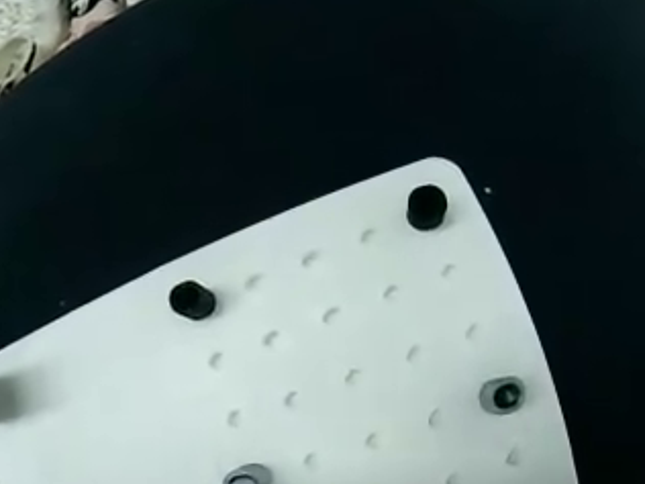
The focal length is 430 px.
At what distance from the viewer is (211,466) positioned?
0.120 m

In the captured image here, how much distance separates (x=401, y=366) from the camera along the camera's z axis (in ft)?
0.408

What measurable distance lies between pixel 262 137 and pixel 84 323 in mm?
101

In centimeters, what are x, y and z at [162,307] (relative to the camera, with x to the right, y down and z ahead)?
(-5.6, 2.2, 14.1)

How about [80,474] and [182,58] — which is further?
[182,58]

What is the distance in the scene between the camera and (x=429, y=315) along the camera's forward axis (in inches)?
5.07

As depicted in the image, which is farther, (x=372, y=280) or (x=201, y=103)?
(x=201, y=103)

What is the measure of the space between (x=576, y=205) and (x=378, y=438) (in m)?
0.111

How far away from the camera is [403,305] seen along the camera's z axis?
131 millimetres

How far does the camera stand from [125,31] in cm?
21.4

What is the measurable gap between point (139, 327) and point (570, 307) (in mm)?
151

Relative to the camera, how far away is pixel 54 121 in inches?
7.81

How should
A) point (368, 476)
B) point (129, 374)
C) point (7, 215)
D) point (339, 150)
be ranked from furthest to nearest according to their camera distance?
1. point (7, 215)
2. point (339, 150)
3. point (129, 374)
4. point (368, 476)

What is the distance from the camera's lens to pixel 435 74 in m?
0.168

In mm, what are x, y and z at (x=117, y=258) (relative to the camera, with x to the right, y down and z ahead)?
(-82, 4, 160)

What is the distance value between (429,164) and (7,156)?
8.73 inches

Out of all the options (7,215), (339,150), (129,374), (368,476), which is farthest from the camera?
(7,215)

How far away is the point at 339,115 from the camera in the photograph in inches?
6.56

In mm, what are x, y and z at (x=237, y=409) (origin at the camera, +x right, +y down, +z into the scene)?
(-26, 52, 126)

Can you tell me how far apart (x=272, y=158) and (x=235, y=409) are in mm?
94

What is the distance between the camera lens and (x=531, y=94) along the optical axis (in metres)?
0.160

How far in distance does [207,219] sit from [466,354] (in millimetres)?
103
